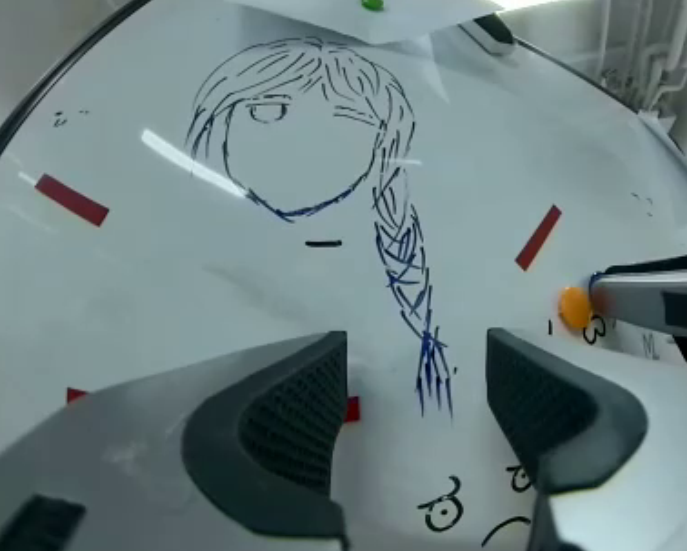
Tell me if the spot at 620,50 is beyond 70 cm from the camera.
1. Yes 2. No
1

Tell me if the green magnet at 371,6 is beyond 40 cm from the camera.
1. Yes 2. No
2

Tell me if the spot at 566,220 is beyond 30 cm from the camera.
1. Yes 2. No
2

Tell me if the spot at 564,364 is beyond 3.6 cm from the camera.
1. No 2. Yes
2

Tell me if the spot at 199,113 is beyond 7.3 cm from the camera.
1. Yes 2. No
1

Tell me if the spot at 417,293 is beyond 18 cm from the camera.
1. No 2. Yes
1

